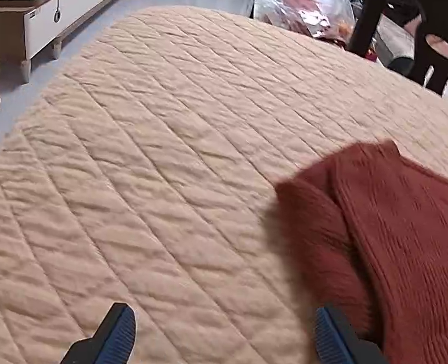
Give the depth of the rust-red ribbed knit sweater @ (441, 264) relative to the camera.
Approx. 184 millimetres
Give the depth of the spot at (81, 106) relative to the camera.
Approx. 223 millimetres
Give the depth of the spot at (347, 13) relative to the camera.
Approx. 1296 millimetres
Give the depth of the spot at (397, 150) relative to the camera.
Approx. 265 millimetres
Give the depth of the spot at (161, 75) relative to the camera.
Approx. 275 millimetres
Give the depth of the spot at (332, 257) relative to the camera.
Approx. 162 millimetres
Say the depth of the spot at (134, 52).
Approx. 295 millimetres
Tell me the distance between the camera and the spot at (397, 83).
Approx. 438 millimetres
